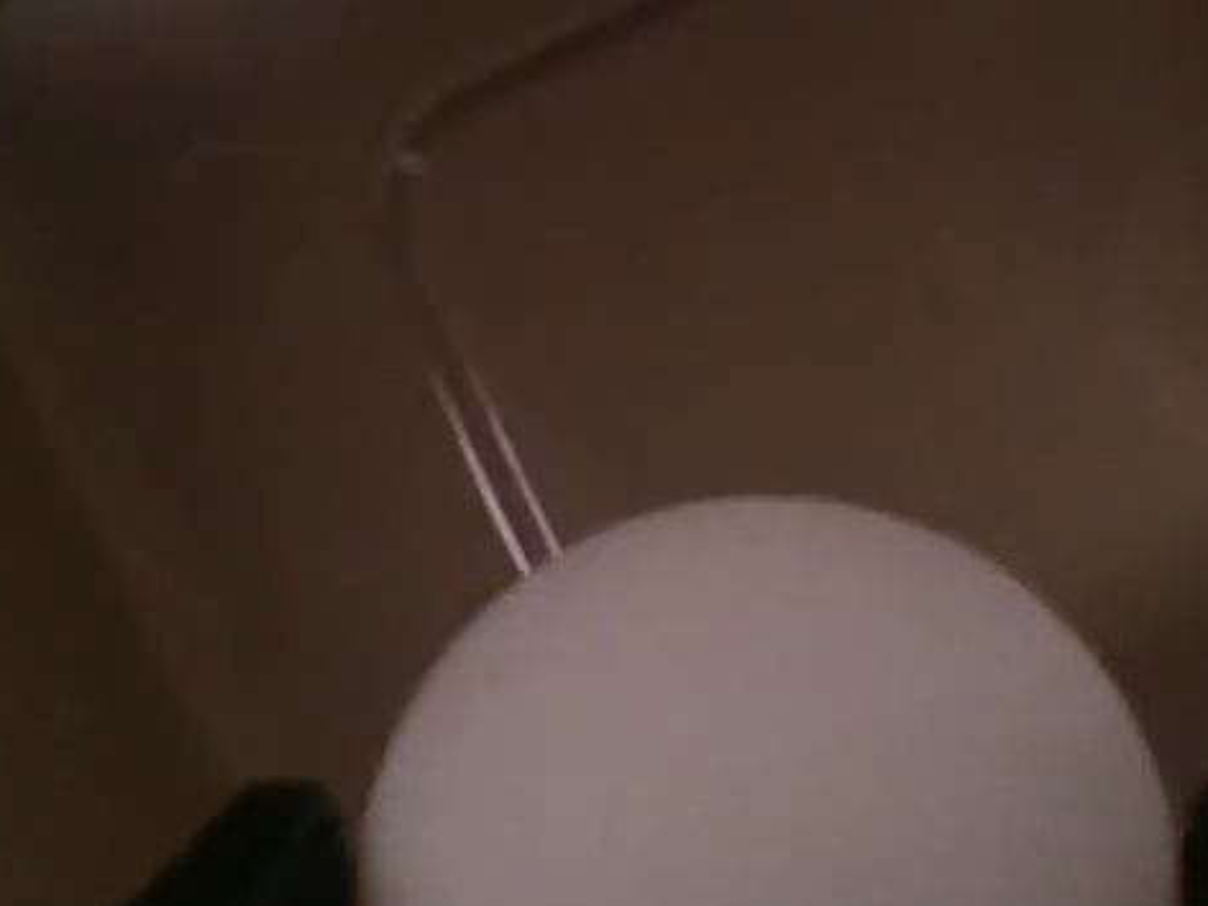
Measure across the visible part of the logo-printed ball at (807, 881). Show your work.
Real size ≈ 3.8 cm
Edge pixels: (362, 881), (1178, 881)
Apparent size = 1178 - 362 = 816 px
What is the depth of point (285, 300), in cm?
20.4
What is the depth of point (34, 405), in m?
0.198
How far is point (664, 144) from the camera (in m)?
0.211
